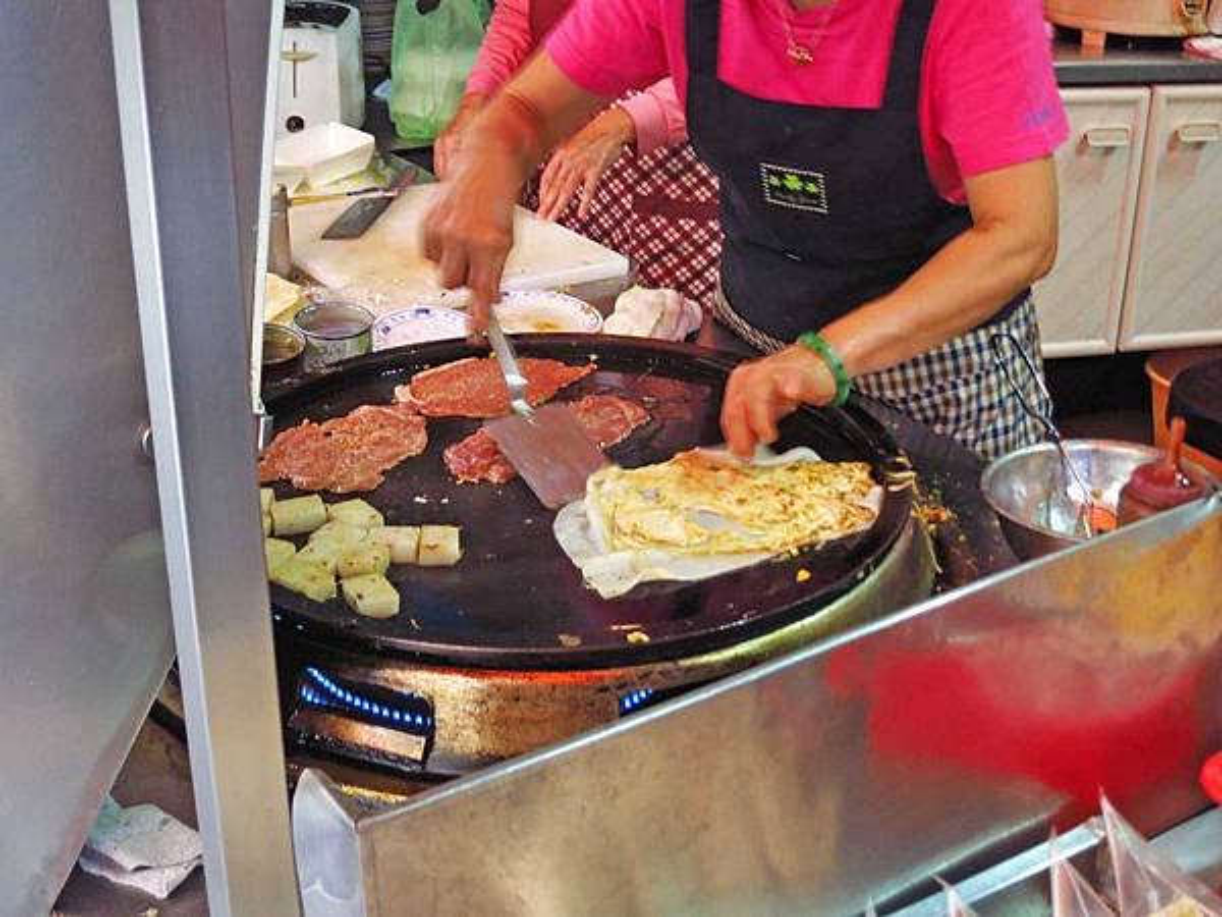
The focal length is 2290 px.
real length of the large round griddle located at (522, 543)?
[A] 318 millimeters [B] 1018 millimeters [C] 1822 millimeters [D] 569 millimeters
[D]

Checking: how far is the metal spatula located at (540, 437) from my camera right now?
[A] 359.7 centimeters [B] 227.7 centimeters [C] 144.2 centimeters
[B]

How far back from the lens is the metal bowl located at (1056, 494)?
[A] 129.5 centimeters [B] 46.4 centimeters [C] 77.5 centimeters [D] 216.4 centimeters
[D]

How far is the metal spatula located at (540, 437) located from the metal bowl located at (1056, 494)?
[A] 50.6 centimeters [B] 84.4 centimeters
[A]

